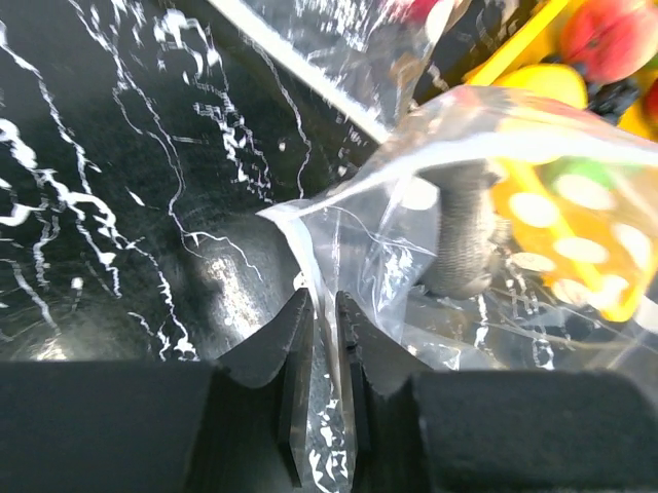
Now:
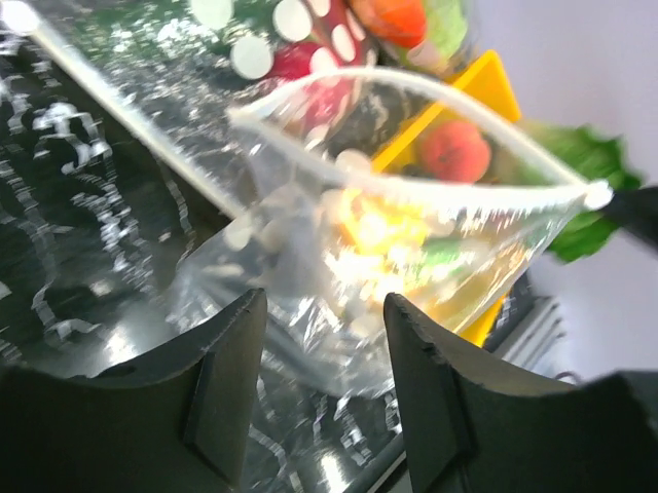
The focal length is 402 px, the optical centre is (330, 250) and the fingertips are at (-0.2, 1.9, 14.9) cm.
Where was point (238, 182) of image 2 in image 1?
[363, 87]
